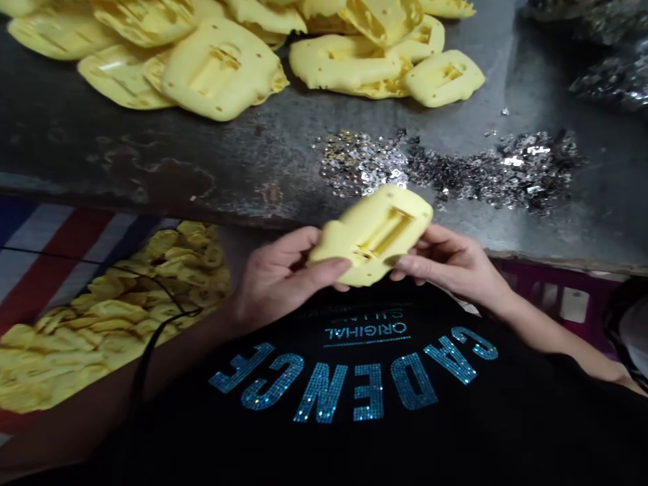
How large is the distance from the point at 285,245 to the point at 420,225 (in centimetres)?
10.7

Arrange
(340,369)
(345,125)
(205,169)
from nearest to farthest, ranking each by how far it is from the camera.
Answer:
1. (340,369)
2. (345,125)
3. (205,169)

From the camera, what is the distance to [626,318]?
0.282 metres

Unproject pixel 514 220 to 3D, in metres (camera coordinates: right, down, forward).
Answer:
(0.233, -0.039, 0.214)

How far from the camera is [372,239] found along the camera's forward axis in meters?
0.176

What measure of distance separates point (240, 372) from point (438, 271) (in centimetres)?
16.1

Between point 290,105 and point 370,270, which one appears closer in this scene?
point 370,270

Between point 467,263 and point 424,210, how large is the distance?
0.072 meters

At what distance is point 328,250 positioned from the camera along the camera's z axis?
0.580ft

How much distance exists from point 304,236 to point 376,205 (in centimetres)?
6.5

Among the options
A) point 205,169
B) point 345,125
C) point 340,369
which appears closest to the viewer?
point 340,369

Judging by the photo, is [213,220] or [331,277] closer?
[331,277]

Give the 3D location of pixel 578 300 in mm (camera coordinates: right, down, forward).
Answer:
(1215, 386, 731)

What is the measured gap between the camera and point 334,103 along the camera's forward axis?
0.263 m

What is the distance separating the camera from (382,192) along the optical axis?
0.154 metres

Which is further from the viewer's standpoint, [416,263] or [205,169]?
[205,169]

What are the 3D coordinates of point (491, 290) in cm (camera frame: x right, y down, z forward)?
(14.0, 5.6, 15.4)

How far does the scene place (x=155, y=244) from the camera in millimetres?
1057

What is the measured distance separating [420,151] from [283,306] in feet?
0.843

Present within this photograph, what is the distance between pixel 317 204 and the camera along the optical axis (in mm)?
258

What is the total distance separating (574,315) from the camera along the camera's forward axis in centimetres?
72.3

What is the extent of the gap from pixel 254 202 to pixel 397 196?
16.8cm

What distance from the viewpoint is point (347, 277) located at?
0.188 m
